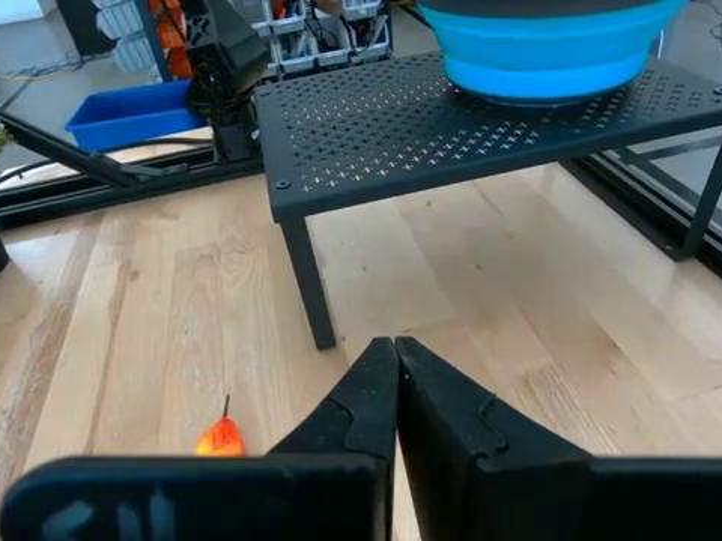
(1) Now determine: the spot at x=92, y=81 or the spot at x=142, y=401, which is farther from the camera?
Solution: The spot at x=92, y=81.
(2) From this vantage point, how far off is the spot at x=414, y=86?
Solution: 0.399 m.
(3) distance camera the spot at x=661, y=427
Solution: 0.300 m.
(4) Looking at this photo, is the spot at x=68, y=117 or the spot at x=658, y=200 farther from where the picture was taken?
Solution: The spot at x=68, y=117.
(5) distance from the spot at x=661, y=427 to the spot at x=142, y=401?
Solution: 0.351 m.
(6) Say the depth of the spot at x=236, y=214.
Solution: 0.538 m.
